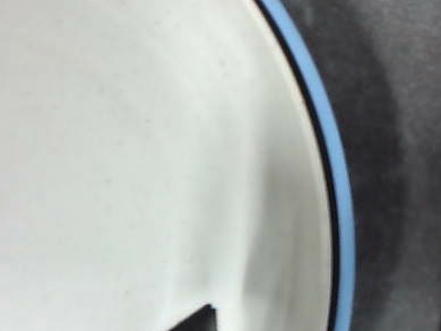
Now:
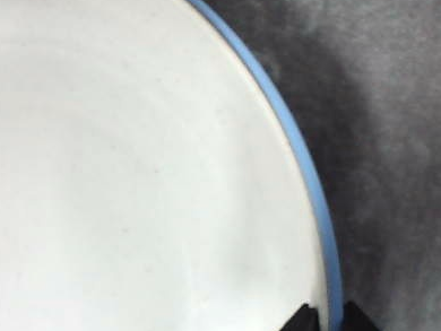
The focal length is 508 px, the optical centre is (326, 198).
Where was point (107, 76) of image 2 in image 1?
[120, 11]
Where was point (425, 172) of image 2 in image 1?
out of view
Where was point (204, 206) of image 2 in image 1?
[225, 157]
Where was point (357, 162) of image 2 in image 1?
[393, 116]
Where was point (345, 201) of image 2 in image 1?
[378, 157]
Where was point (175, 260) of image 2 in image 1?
[191, 215]
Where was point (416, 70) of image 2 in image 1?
out of view
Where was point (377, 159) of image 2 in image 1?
[414, 114]
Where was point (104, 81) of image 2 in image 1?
[116, 17]
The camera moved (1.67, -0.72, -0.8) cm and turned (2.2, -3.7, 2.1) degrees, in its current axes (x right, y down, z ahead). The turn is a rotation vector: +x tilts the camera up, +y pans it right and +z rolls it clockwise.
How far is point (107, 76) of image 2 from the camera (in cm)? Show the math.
Same point in image 1: (120, 11)
Lens distortion: small
Without the rotation = (120, 11) rotated by (-2.2, 3.7, -2.1) degrees = (154, 44)
Parallax in x = 154 − 107 = 47 px
Pixels from centre = 154 − 326 = -172 px
Depth = (focal length × move right − pixels from centre × move ahead) ÷ parallax = (508 × 1.67 − (-172) × (-0.8)) ÷ 47 = (848.36 − 137.6) ÷ 47 = 710.76 ÷ 47 = 15.1 cm
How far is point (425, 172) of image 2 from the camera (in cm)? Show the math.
Same point in image 1: out of view, so can't triangulate
Estimated depth ≈ 13.7 cm
